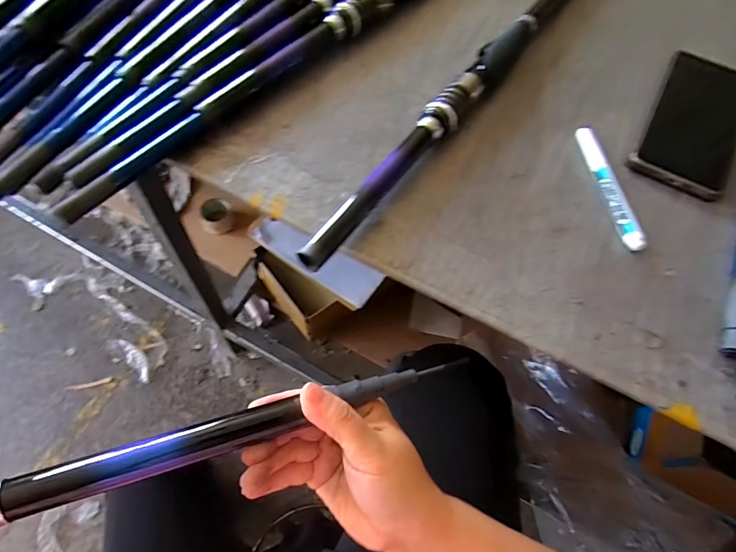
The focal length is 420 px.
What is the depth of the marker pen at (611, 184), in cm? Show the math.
Edges: (578, 129), (639, 251)
True size across the line of sight ≈ 11.1 cm
Size in the image = sqrt((639 - 578)^2 + (251 - 129)^2) = 136 px
Distance from the camera = focal length * true size / size in the image = 420 * 11.1 / 136 = 34.3 cm
